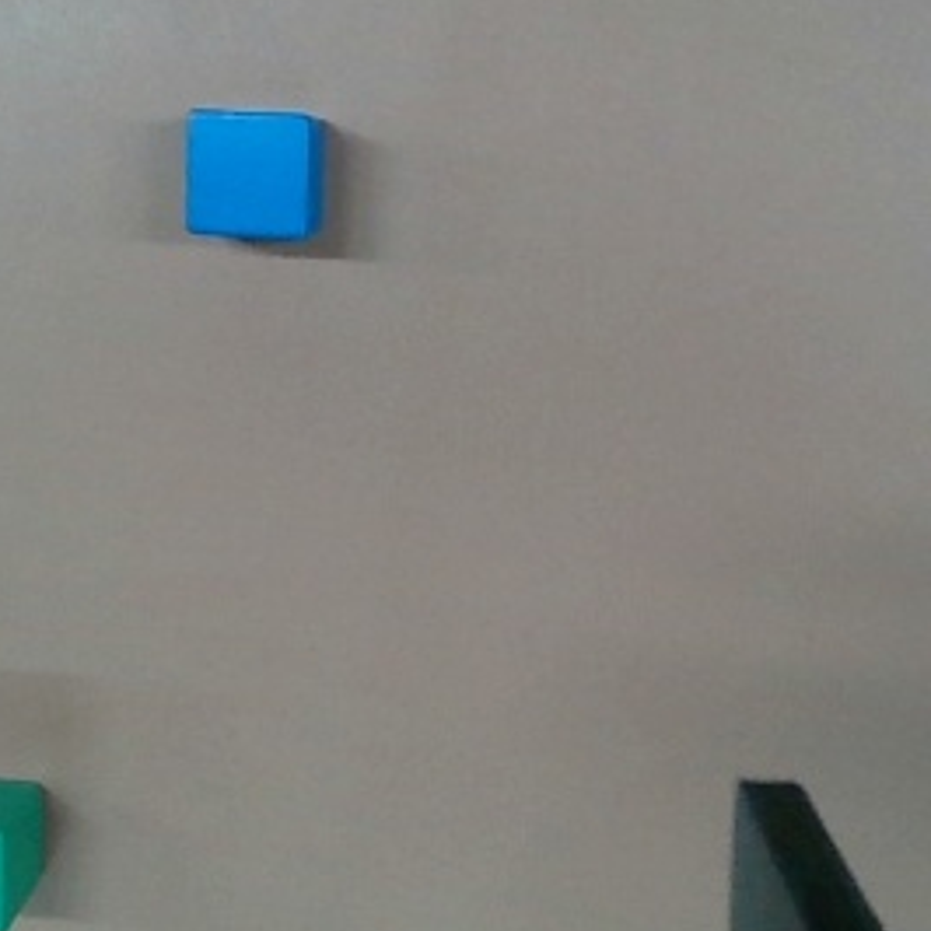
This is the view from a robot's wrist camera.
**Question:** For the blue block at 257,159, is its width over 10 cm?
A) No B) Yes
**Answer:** A) No

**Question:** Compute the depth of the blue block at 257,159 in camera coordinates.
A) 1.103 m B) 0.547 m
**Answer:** B) 0.547 m

